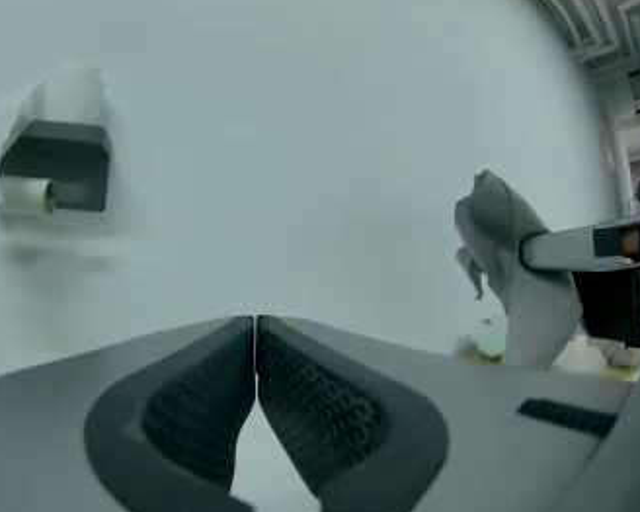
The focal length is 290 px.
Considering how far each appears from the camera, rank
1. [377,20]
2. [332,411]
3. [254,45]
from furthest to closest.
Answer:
1. [377,20]
2. [254,45]
3. [332,411]

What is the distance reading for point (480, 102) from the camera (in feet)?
2.734

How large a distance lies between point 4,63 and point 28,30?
2.78 inches

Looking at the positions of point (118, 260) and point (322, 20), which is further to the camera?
point (322, 20)

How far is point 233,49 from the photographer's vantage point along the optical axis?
16.59 inches

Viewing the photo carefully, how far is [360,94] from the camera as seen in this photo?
22.56 inches

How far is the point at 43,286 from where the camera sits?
320 mm

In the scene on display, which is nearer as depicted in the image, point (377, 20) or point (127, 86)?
point (127, 86)

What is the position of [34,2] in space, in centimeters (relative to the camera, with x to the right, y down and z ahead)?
(-46.1, -39.1, 21.9)

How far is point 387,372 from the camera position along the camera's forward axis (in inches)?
3.30

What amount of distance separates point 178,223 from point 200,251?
0.179 feet

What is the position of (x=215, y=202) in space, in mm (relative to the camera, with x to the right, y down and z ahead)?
(-163, -81, 440)

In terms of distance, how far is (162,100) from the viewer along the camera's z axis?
372 mm

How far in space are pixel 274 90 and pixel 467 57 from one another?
2.485ft

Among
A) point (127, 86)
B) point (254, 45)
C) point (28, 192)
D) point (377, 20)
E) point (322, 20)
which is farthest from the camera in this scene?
point (377, 20)

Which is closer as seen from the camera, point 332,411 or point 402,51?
point 332,411

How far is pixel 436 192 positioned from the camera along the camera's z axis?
0.714 metres

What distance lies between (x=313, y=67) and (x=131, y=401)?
0.607 meters

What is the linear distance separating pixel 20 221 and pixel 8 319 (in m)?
0.149

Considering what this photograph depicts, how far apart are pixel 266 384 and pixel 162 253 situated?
366 millimetres

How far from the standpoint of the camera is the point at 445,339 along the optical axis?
0.785m

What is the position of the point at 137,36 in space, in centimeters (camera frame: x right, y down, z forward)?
(-29.2, -35.0, 33.0)

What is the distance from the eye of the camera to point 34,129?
0.225 metres
